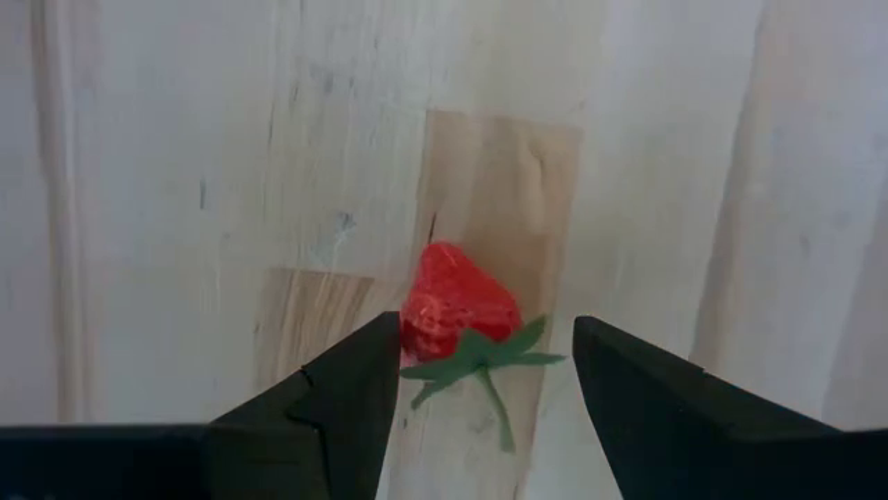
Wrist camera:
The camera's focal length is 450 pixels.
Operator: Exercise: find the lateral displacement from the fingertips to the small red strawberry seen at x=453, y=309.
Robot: 0.9 centimetres left.
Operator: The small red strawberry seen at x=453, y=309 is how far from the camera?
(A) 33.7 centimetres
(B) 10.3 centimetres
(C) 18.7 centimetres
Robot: (B)
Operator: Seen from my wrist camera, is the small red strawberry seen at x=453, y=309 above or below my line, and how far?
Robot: 0.8 centimetres up.
